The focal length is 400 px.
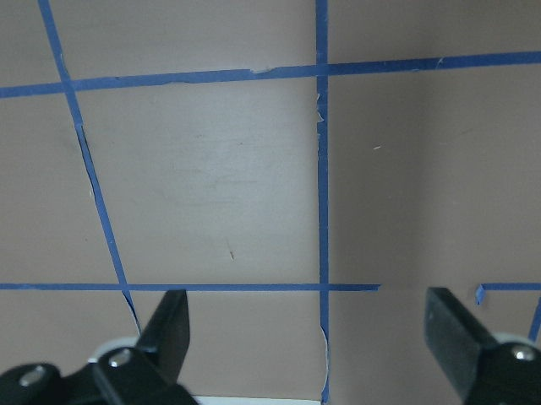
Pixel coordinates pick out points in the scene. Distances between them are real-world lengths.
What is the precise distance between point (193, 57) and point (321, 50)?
0.373ft

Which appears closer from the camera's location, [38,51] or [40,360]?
[38,51]

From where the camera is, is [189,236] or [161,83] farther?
[189,236]

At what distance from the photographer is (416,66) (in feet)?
1.110

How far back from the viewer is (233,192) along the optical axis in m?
0.406

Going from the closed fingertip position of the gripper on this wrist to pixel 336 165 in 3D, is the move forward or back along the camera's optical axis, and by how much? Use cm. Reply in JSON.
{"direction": "forward", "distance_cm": 22.5}

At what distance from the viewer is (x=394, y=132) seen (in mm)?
365

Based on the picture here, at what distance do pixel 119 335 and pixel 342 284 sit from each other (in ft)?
0.977

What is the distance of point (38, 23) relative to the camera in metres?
0.350

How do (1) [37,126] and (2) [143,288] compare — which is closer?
(1) [37,126]

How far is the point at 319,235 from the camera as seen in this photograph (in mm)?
420

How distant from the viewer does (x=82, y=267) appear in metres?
0.468

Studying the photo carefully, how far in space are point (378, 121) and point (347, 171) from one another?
56mm

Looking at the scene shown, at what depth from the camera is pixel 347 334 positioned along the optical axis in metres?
0.477

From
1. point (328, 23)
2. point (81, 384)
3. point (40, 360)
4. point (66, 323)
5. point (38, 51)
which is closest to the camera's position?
point (81, 384)

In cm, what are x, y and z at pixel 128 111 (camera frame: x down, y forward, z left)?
(-8.6, 37.8, 14.3)

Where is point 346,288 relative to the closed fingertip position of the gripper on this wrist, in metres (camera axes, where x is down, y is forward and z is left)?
(0.060, 0.288, -0.066)

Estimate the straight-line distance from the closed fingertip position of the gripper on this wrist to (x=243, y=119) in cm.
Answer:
24.6

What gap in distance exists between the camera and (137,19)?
13.45 inches

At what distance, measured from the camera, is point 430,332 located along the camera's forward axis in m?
0.139

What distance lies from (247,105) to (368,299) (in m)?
0.255

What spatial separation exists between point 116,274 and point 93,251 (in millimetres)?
39

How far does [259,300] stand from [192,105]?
0.236 m

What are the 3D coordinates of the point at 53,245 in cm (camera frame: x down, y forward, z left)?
(5.2, 45.8, 26.0)

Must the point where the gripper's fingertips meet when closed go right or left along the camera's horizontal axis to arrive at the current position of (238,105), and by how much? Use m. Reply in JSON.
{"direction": "left", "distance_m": 0.047}

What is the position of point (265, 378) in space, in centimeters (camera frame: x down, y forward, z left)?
(23.5, 52.3, 1.5)

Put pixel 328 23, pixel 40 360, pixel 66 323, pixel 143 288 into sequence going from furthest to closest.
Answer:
pixel 40 360
pixel 66 323
pixel 143 288
pixel 328 23
